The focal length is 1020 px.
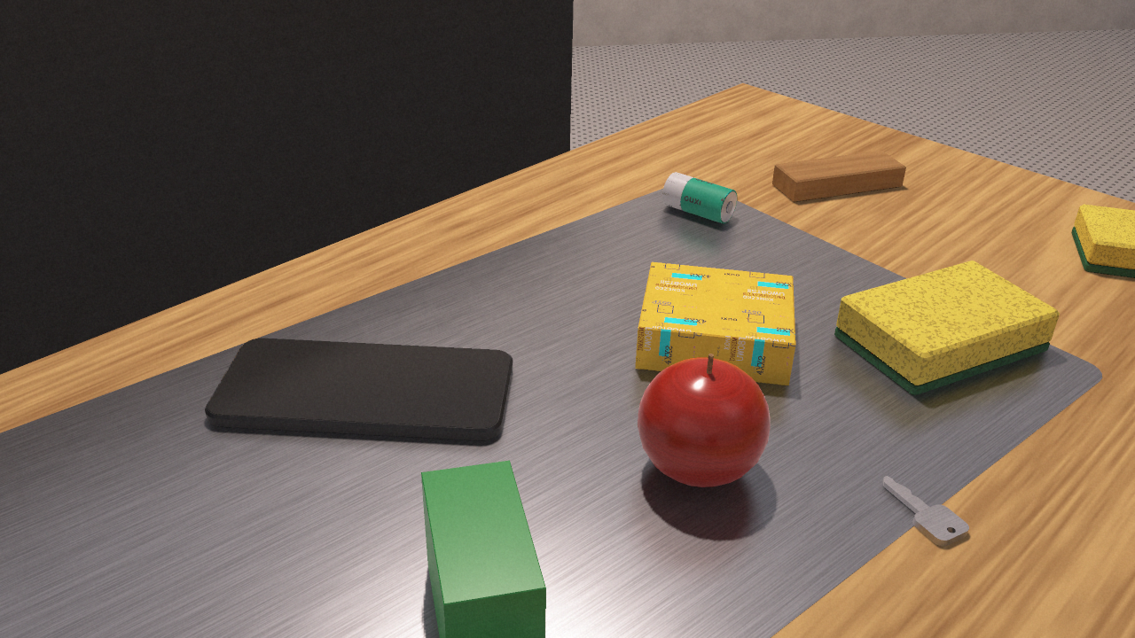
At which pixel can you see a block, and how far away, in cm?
(481, 555), 39.0 cm

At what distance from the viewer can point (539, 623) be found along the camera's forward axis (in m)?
0.39

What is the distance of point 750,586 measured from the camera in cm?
45.3

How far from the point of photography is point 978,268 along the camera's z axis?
644 mm

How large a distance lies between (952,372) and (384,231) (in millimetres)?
394

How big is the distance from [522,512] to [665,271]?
0.26 metres

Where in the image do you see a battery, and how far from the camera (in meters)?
[700,198], 0.745 meters

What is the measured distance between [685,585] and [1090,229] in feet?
1.45

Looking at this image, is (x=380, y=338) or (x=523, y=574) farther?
(x=380, y=338)

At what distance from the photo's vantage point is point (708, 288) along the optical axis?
2.017 feet

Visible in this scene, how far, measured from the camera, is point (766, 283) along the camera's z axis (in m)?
0.62

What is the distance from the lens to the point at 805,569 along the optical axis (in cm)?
46.2

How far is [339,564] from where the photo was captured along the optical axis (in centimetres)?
45.9

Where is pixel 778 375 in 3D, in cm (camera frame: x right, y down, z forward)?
(12.0, 3.2, 57.8)

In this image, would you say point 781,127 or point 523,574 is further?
point 781,127

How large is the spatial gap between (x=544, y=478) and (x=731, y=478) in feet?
0.31

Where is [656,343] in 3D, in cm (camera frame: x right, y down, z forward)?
(5.1, 1.4, 58.0)

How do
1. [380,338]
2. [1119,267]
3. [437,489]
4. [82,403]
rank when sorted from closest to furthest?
1. [437,489]
2. [82,403]
3. [380,338]
4. [1119,267]

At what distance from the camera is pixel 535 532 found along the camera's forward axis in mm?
479
